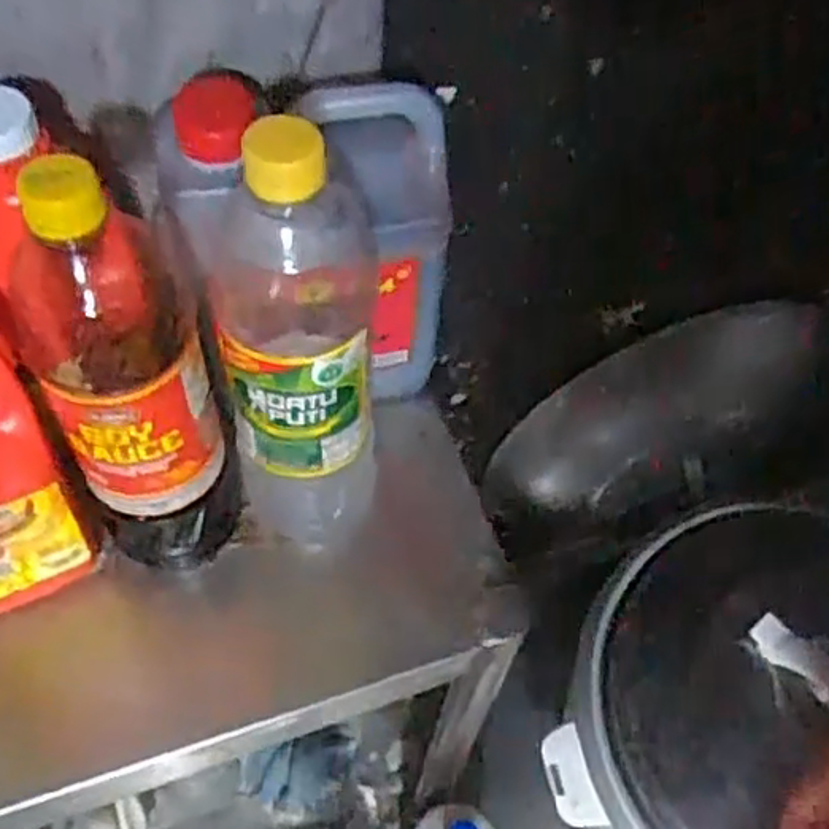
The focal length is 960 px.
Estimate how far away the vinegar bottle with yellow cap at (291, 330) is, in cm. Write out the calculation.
Edges: (291, 115), (291, 540)
Actual span ≈ 21.7 cm
Apparent span = 540 − 115 = 425 px
Distance from the camera = focal length × actual span ÷ apparent span = 960 × 21.7 ÷ 425 = 49.0 cm
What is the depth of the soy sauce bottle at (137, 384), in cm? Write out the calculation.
Edges: (30, 159), (211, 557)
Actual span ≈ 21.5 cm
Apparent span = √((211 − 30)² + (557 − 159)²) = 437 px
Distance from the camera = focal length × actual span ÷ apparent span = 960 × 21.5 ÷ 437 = 47.2 cm
